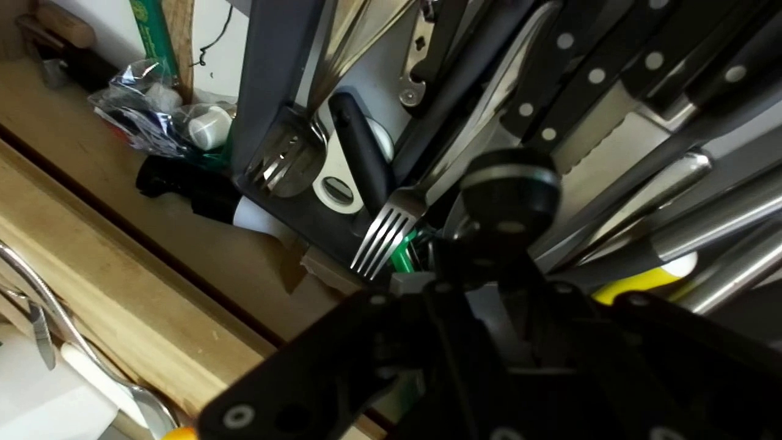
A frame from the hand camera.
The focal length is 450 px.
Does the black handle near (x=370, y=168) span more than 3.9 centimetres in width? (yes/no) No
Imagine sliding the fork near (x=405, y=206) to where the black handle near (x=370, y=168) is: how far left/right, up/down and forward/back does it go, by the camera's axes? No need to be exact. 2 centimetres left; 3 centimetres up; 0 centimetres forward
